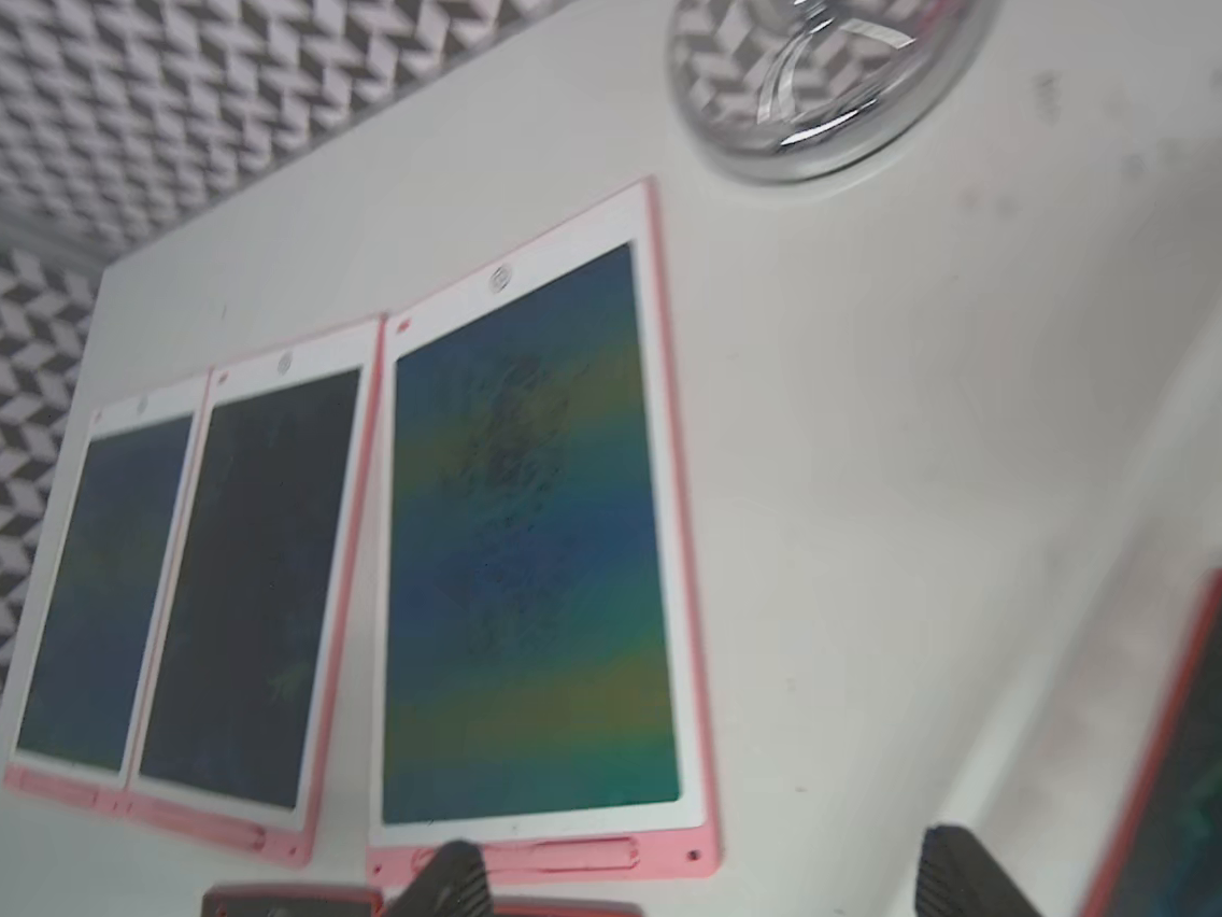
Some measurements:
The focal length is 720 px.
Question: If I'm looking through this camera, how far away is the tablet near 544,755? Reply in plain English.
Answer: Relative to the camera, the tablet near 544,755 sits at a depth of 27.8 cm.

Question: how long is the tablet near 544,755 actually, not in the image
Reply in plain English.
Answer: The span of the tablet near 544,755 along its longest direction is 25.4 cm.

